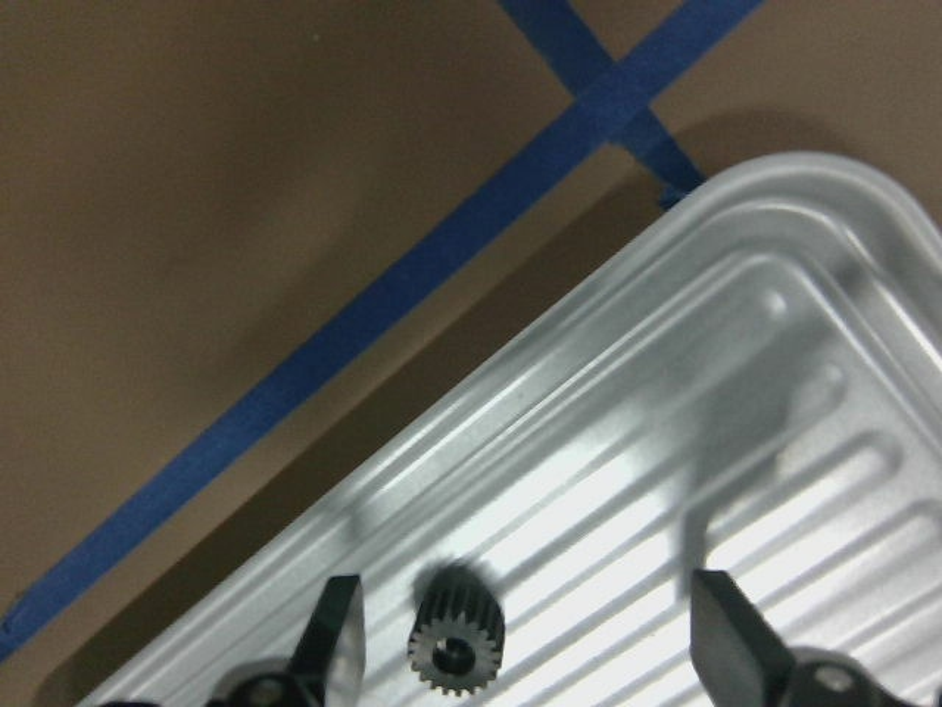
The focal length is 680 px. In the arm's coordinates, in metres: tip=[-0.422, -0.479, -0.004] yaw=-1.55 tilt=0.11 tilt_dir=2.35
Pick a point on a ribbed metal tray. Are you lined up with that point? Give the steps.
Ribbed metal tray: at (724, 404)
Going straight down, the gripper lands at: (524, 599)
Offset right in the picture: about 0.043 m
Offset up in the picture: about 0.047 m
Picture right, in the arm's axes = (cos(yaw), sin(yaw)) = (cos(-1.55), sin(-1.55)) = (0.021, -1.000)
Picture up, in the arm's axes = (-sin(yaw), cos(yaw)) = (1.000, 0.021)
Move = offset right * picture right + offset up * picture up = 0.043 * (0.021, -1.000) + 0.047 * (1.000, 0.021) = (0.048, -0.042) m
New position = tip + move = (-0.422, -0.479) + (0.048, -0.042) = (-0.374, -0.521) m
Length of the move = sqrt(0.048^2 + (-0.042)^2) = 0.064 m
Lined up (within 0.02 m)? 0.064 >= 0.02, so no
